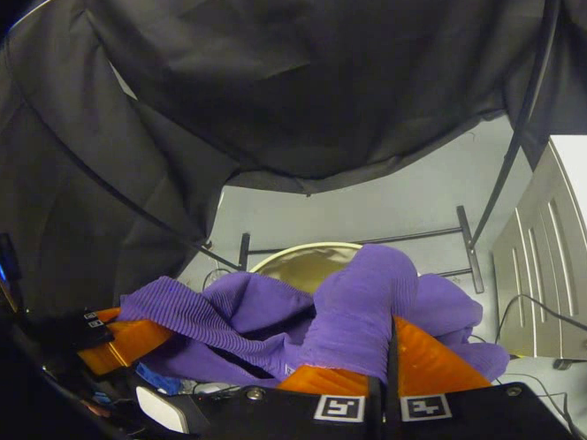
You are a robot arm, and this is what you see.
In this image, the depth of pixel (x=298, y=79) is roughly 766 mm.
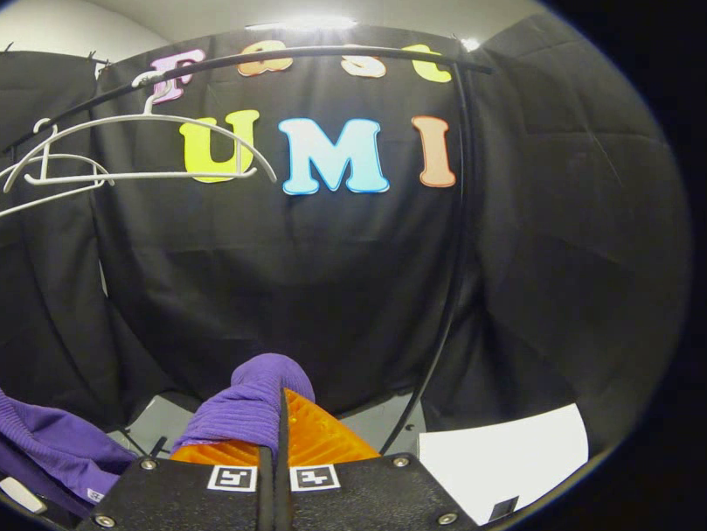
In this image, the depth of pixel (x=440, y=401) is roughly 1154 mm.
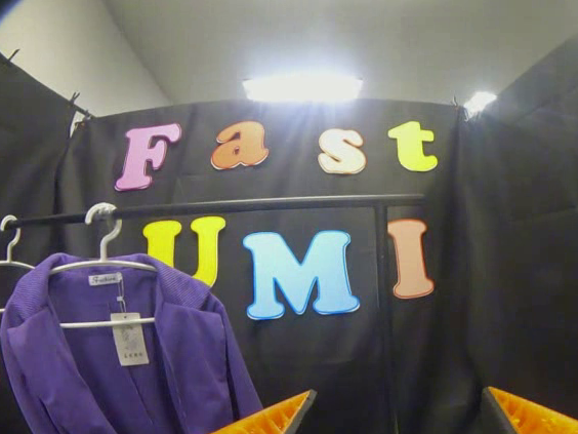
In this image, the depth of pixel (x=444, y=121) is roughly 1341 mm.
